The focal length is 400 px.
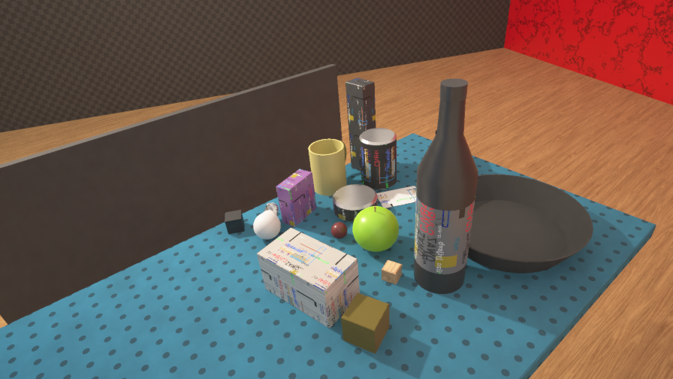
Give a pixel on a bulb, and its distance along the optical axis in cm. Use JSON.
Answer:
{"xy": [267, 222], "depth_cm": 69.1}

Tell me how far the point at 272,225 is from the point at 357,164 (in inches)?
11.04

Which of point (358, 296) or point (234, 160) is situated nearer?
point (358, 296)

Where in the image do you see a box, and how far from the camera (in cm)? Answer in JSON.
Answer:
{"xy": [359, 114], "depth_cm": 81.6}

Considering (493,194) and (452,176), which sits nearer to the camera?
(452,176)

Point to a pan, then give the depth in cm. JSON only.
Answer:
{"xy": [525, 225], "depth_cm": 68.9}

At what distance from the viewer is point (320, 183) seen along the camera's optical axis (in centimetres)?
81.1

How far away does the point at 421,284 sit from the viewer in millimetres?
594

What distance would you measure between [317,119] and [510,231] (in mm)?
718

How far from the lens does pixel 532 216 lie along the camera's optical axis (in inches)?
27.80

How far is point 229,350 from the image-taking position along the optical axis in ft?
1.742

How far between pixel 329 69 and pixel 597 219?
800 millimetres

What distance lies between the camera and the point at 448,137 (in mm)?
471

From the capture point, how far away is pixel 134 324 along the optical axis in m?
0.580

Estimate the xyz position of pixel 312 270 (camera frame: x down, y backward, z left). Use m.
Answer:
(0.109, -0.539, 0.033)

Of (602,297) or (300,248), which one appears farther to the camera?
(602,297)

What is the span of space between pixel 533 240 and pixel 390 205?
0.838ft

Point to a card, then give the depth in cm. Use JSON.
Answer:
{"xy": [397, 197], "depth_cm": 79.7}

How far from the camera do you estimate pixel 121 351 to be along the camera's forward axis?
543mm

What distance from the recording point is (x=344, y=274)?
535 mm

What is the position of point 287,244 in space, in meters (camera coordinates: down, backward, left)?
(0.080, -0.589, 0.073)
